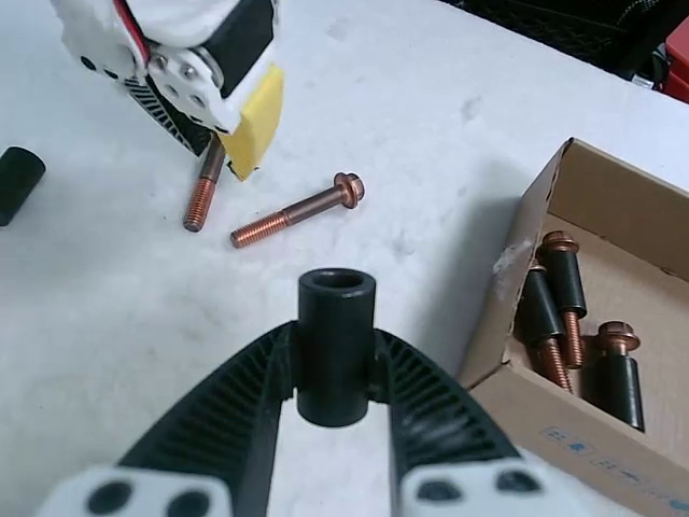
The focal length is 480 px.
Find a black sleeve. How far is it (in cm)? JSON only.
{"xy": [336, 303], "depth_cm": 12.0}
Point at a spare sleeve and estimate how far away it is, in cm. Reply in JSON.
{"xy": [16, 183], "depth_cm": 21.8}
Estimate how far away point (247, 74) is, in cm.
16.4
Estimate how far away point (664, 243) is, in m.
0.276
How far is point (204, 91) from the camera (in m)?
0.148
